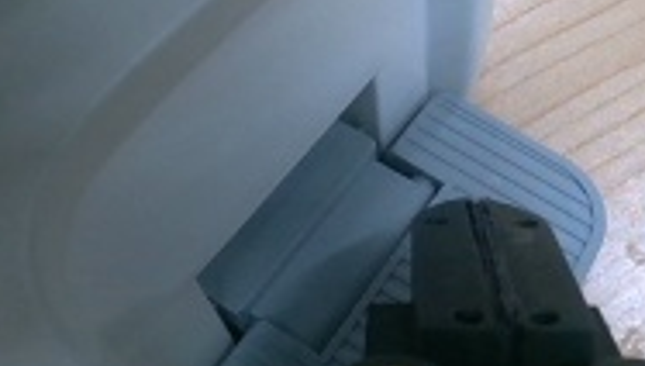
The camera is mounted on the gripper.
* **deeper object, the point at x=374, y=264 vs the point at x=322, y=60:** The point at x=374, y=264.
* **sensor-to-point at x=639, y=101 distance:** 6 inches.
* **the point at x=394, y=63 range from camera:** 5 inches.
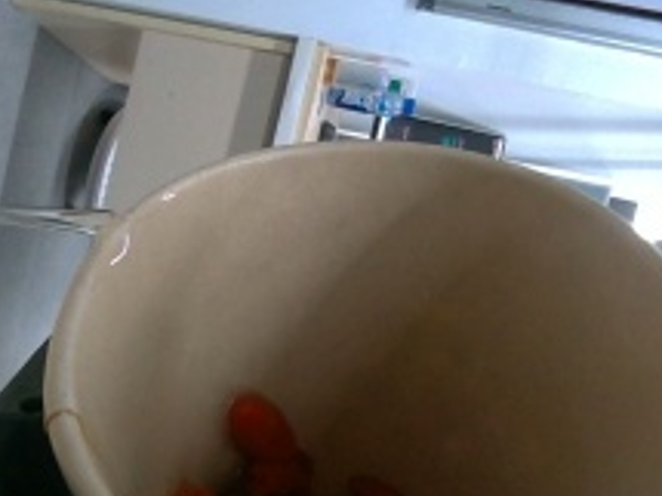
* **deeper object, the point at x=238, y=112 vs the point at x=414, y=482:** The point at x=238, y=112.
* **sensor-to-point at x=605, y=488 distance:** 3 inches.
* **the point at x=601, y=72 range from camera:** 56 inches.
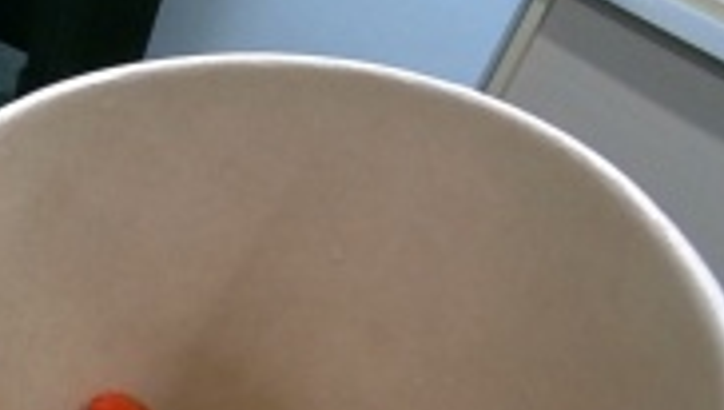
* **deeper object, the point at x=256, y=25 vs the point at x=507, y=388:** The point at x=256, y=25.
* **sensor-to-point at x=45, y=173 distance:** 4 inches.
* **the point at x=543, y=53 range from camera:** 58 inches.
